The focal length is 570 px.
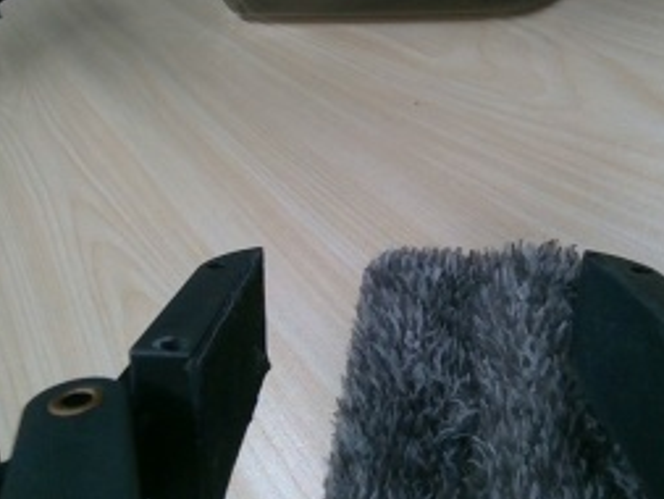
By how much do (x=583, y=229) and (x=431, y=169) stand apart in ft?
0.20

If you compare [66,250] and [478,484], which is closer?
[478,484]

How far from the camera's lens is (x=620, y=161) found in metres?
0.17

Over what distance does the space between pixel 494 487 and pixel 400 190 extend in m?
0.12

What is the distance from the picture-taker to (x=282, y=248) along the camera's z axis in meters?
0.21

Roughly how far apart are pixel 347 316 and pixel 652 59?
13.8cm

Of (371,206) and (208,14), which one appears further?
(208,14)

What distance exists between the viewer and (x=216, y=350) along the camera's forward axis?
0.246 feet

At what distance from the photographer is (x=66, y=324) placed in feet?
0.79

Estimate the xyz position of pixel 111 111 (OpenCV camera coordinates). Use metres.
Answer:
(-0.124, -0.078, 0.330)

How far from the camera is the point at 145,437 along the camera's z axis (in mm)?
70

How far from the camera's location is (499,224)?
18.0 cm

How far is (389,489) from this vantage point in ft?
0.37

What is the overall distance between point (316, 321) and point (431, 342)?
0.240ft

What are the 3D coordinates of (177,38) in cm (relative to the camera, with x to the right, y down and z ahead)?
(-9.3, -12.8, 34.9)

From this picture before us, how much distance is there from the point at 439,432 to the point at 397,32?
0.20m

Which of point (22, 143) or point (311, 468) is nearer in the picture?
point (311, 468)

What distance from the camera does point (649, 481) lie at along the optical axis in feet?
0.23

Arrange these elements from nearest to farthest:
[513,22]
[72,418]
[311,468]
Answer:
[72,418] → [311,468] → [513,22]

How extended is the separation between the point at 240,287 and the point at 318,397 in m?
0.09

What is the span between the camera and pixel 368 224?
203mm

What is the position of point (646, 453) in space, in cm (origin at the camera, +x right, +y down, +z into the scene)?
(4.0, 2.6, 7.1)

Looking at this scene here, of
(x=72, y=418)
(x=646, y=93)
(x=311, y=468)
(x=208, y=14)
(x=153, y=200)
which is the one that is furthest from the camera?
(x=208, y=14)
